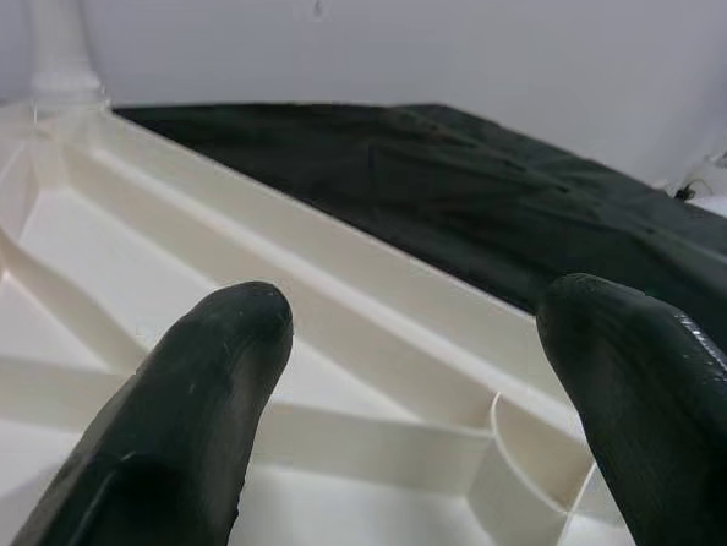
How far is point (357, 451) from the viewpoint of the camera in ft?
0.551

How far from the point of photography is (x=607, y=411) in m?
0.075

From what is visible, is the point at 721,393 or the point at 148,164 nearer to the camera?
the point at 721,393

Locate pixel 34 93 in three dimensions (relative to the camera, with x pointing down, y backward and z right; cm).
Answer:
(-12.8, -35.3, -23.4)

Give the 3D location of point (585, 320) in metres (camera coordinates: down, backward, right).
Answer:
(0.008, -0.083, 0.038)

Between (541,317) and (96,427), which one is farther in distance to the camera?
(541,317)

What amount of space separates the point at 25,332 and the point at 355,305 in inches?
5.40

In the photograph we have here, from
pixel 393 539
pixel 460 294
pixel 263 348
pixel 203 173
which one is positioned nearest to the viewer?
pixel 263 348

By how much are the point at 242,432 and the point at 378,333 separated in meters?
0.135

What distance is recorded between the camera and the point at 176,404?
0.060 metres

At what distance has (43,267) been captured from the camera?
8.79 inches

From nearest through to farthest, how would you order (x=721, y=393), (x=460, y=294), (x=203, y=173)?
1. (x=721, y=393)
2. (x=460, y=294)
3. (x=203, y=173)

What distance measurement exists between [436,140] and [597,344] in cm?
47.8

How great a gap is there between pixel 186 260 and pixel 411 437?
154 millimetres

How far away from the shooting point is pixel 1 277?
227mm

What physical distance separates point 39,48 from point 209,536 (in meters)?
0.404

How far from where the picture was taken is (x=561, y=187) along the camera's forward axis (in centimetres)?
45.4

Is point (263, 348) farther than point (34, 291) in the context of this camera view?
No

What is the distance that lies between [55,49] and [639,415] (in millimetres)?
434

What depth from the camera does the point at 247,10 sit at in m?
0.461

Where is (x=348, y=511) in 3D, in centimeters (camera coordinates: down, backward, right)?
(7.5, -15.4, -0.5)

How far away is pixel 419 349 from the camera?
20.0cm

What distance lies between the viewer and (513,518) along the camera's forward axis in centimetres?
15.0
